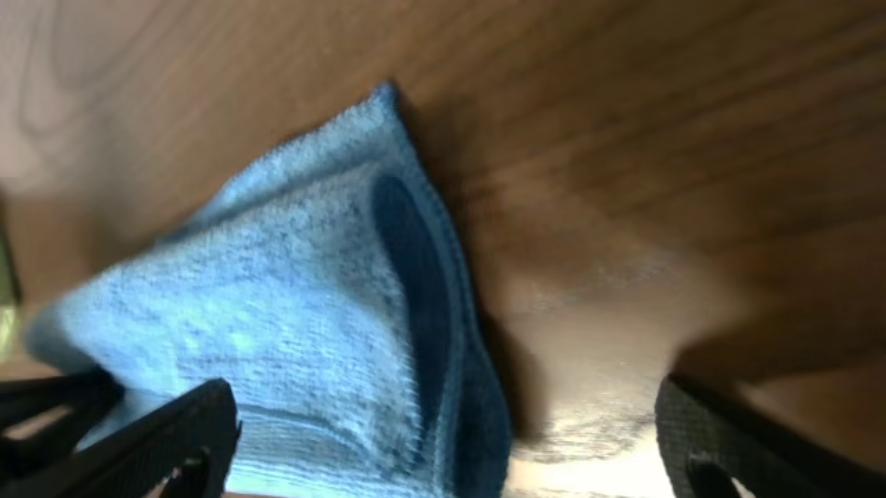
how far do I still have to push forward to be even with the cloth at (195, 313)
Give it in millimeters. Tell me briefly.

73 millimeters.

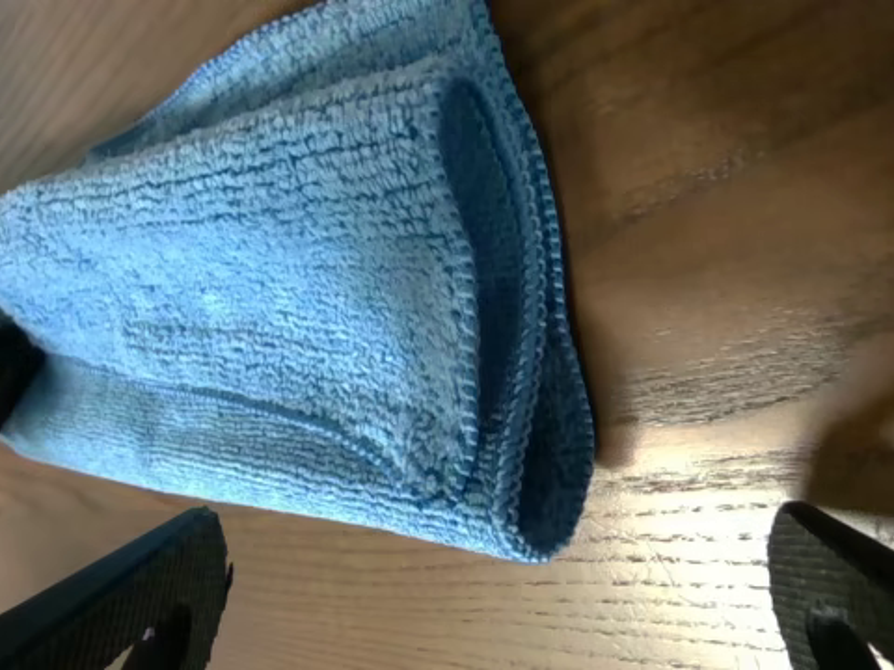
how far do I still have to push forward to be even with the cloth at (278, 278)
Give it in millimeters. Tell me briefly.

57 millimeters.

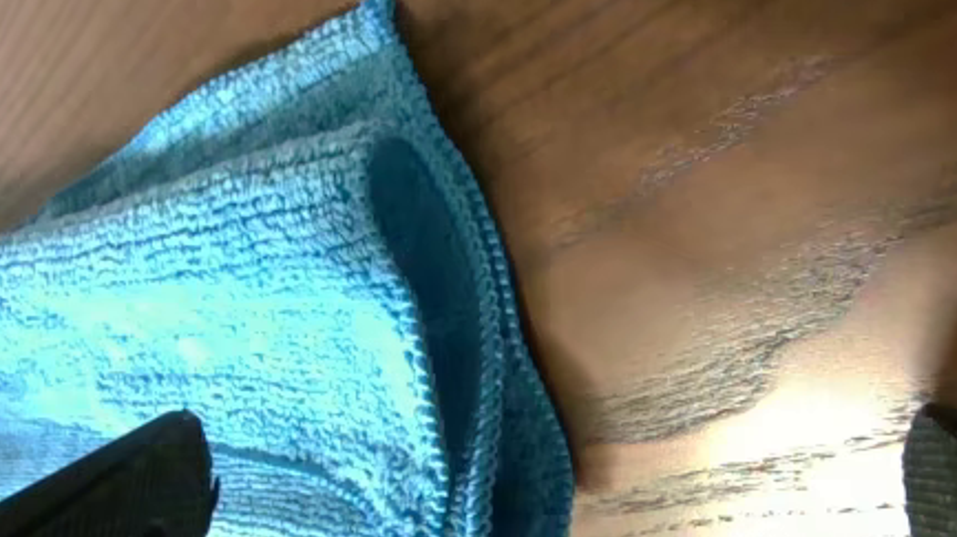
how far do I still have to push forward to be even with the cloth at (257, 281)
Give it in millimeters. Tell me briefly.

46 millimeters.

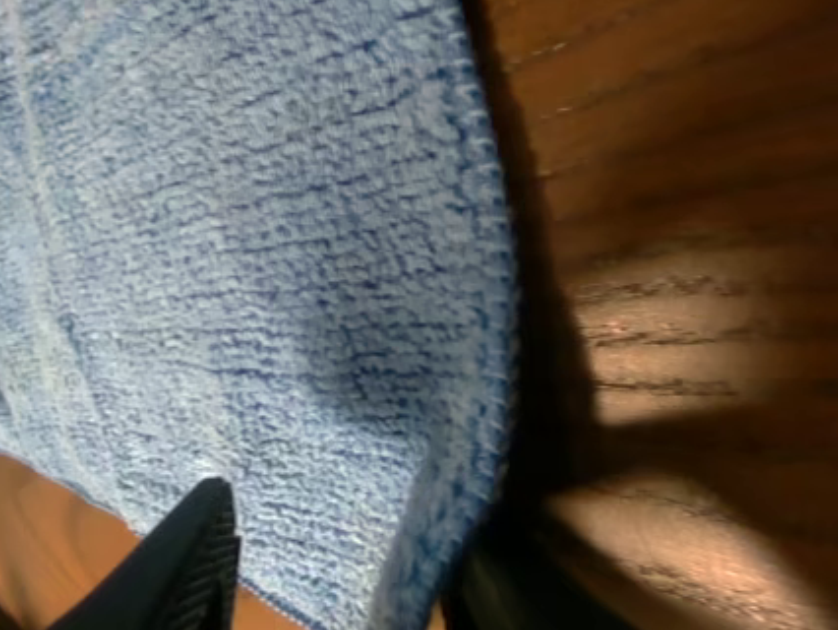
how far do I still have to push forward to be even with the cloth at (181, 111)
Give it in millimeters. Tell me briefly.

39 millimeters.

